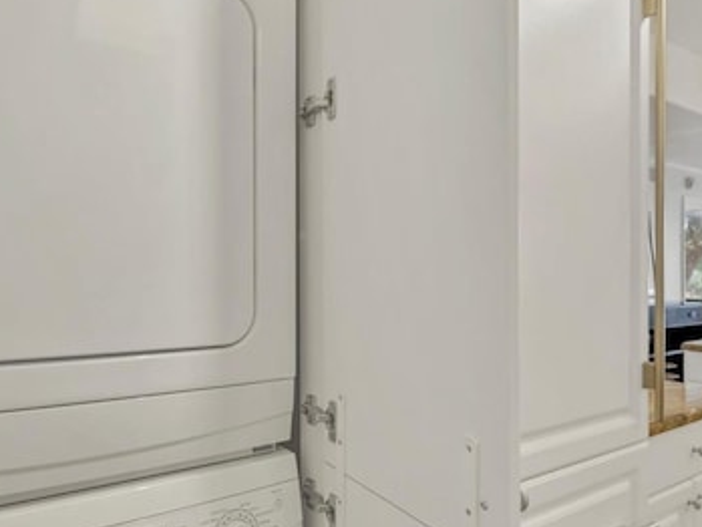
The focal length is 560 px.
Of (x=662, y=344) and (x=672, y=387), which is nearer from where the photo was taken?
(x=662, y=344)

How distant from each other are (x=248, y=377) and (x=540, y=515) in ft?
1.84

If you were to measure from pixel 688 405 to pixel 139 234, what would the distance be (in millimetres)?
1477

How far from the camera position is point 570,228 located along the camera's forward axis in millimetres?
954

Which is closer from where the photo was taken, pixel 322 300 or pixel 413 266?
pixel 413 266

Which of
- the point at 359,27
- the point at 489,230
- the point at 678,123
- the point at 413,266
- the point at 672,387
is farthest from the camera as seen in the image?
the point at 678,123

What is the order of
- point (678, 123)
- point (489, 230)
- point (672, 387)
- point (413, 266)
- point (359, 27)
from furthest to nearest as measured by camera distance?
point (678, 123)
point (672, 387)
point (359, 27)
point (413, 266)
point (489, 230)

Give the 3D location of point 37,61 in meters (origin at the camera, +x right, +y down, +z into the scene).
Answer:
(-0.48, -0.31, 0.87)

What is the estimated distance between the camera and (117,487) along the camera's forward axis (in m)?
0.92

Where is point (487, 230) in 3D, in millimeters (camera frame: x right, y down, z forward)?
(173, -41, 724)

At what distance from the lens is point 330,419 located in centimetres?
110

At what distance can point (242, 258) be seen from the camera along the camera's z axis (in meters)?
1.06

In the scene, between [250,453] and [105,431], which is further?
[250,453]

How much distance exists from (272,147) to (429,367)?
548 mm

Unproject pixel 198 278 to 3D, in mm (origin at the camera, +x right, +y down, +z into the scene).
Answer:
(-277, 29, 1004)

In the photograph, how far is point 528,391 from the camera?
2.89 feet

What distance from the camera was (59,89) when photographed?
0.88m

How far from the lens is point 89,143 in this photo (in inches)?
35.6

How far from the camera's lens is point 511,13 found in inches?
27.8

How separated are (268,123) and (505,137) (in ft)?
1.81

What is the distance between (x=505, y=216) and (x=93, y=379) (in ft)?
2.21

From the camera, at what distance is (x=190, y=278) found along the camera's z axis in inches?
39.2

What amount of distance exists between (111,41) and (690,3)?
2.86 metres
